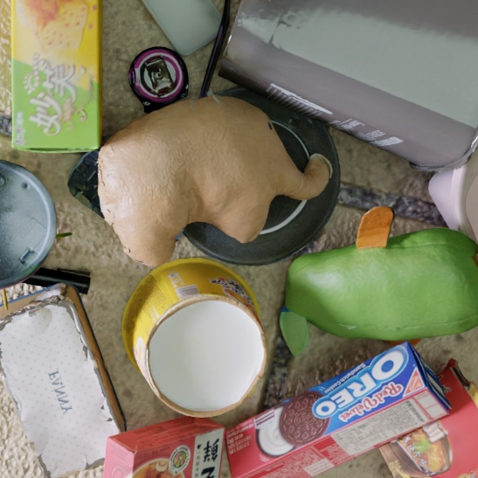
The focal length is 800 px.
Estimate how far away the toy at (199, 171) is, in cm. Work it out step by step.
Edges: (103, 217), (327, 158)
True span ~ 21.0 cm
Span in pixels = sqrt((327 - 103)**2 + (217 - 158)**2) = 232 px
Depth = focal length * true span / span in pixels = 800 * 21.0 / 232 = 72.4 cm
